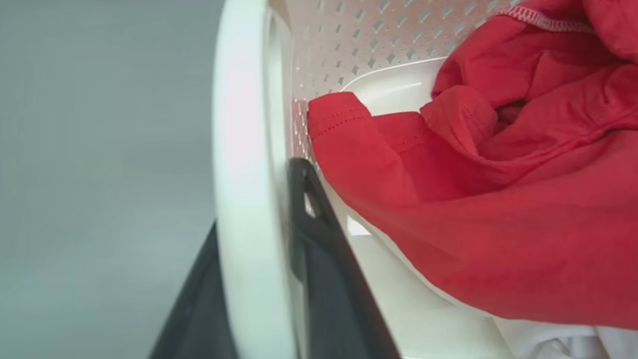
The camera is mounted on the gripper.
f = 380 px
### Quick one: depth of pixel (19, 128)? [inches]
13.1

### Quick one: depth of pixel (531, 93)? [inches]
7.6

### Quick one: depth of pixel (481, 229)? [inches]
5.9

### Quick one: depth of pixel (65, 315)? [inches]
12.0

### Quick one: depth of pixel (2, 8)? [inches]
13.7

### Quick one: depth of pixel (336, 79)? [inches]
7.8

